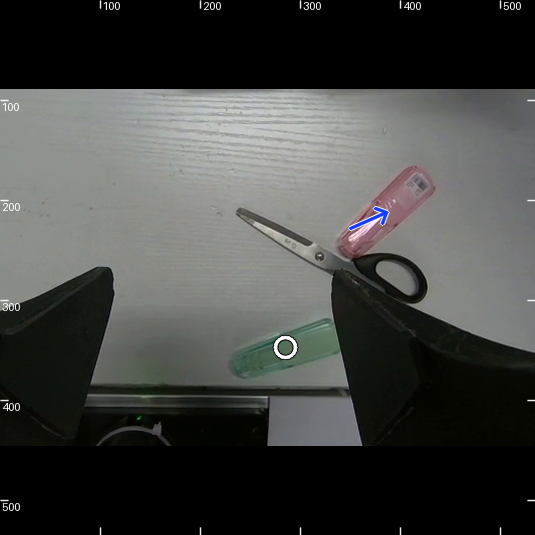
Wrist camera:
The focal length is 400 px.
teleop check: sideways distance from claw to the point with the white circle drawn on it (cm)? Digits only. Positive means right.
+4.4

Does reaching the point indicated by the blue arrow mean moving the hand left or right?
right

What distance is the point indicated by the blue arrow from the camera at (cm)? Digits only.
29.4

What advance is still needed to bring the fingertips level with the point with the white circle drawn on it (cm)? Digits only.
4.0

